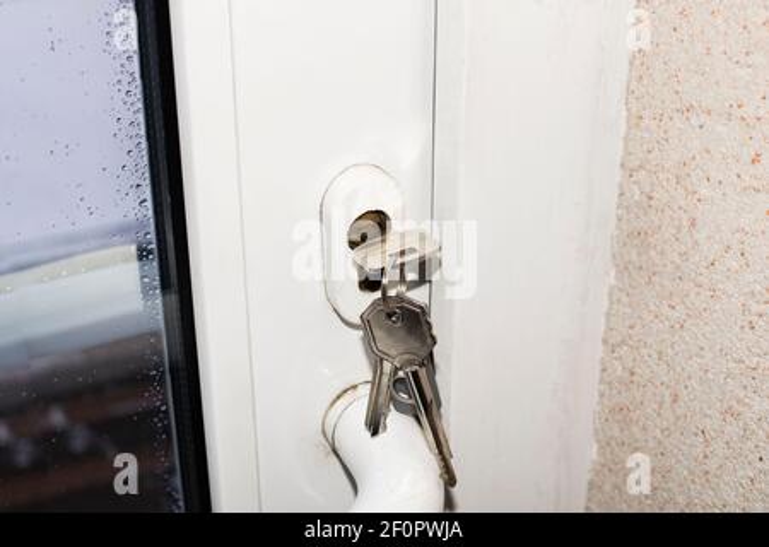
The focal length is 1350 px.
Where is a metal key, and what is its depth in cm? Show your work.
Location: (409, 359)
Endpoints: (385, 298), (446, 484)
Size in pixels = sqrt((446 - 385)^2 + (484 - 298)^2) = 196 px
Actual size ≈ 6.7 cm
Depth = focal length * actual size / size in pixels = 1350 * 6.7 / 196 = 46.1 cm
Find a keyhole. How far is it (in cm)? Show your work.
Location: (368, 233)
Endpoints: (366, 291), (369, 211)
Size in pixels = sqrt((369 - 366)^2 + (291 - 211)^2) = 80 px
Actual size ≈ 2.8 cm
Depth = focal length * actual size / size in pixels = 1350 * 2.8 / 80 = 47.2 cm
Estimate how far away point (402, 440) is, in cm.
46.7
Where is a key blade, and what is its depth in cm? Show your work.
Location: (431, 423)
Endpoints: (416, 368), (452, 486)
Size in pixels = sqrt((452 - 416)^2 + (486 - 368)^2) = 123 px
Actual size ≈ 4.2 cm
Depth = focal length * actual size / size in pixels = 1350 * 4.2 / 123 = 46.1 cm
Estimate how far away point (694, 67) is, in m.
0.453
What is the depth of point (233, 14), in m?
0.429
